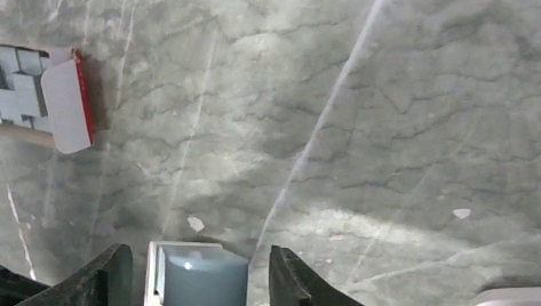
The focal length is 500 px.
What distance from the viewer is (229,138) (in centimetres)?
17.4

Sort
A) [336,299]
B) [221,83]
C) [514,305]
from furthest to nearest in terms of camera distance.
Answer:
[221,83], [514,305], [336,299]

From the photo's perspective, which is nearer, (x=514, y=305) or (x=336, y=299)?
(x=336, y=299)

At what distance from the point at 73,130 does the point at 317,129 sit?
9.2 cm

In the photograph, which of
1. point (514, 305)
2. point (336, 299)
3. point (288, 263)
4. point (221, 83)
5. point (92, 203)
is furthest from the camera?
point (92, 203)

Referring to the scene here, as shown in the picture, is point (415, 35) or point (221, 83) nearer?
point (415, 35)

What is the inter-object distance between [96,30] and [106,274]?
10.4 centimetres

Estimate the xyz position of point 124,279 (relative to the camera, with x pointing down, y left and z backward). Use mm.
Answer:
(36, 42, -135)

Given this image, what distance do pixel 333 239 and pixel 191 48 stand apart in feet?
0.264

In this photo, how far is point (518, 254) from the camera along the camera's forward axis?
0.146 m

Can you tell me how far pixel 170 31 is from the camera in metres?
0.168

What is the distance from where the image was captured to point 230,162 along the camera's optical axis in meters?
0.178

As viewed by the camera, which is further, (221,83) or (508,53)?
(221,83)

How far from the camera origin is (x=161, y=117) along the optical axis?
0.183m

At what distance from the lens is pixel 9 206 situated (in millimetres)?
251

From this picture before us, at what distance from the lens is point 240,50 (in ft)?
0.524

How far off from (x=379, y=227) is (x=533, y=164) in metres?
0.047

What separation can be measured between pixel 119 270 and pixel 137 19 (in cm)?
8.9

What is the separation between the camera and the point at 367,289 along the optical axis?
17.3 cm

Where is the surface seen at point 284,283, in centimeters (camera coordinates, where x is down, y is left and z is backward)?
(3.0, -0.3, -11.1)

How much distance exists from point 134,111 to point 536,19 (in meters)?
0.131

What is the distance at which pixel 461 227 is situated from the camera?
15.1 cm

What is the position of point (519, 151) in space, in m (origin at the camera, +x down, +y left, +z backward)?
(0.000, -0.064, -0.137)
